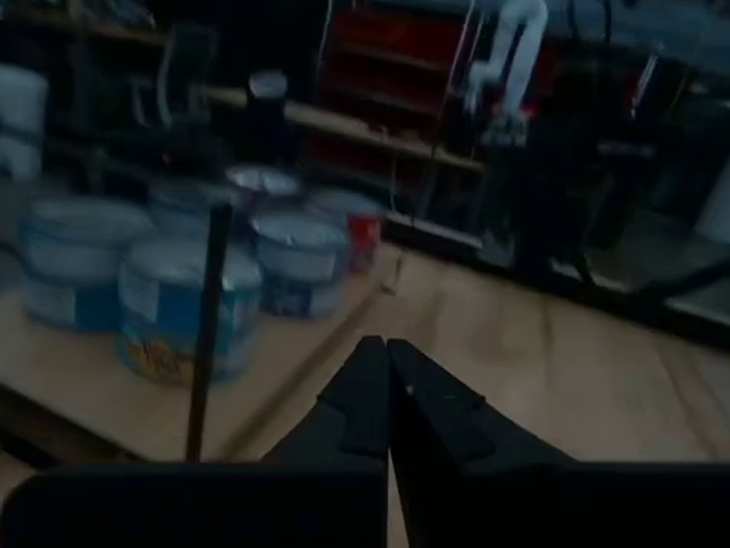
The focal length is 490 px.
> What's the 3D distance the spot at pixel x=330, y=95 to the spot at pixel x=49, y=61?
approx. 196.9 centimetres
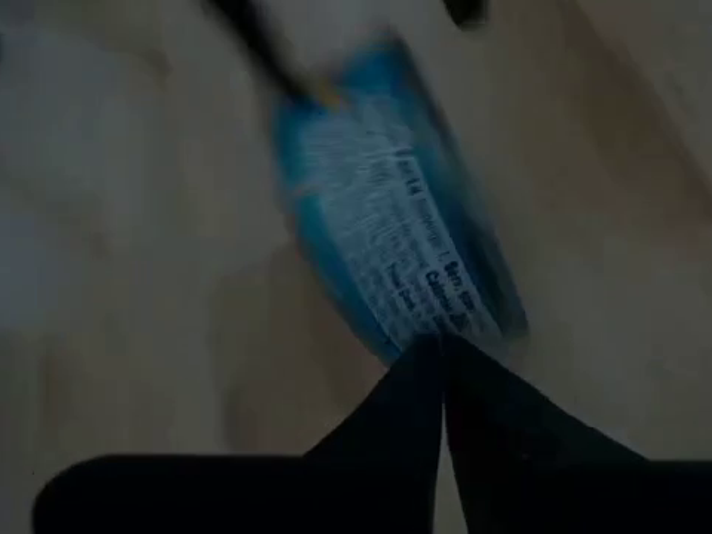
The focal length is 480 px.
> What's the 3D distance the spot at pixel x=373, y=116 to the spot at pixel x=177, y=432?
approx. 14.9 centimetres
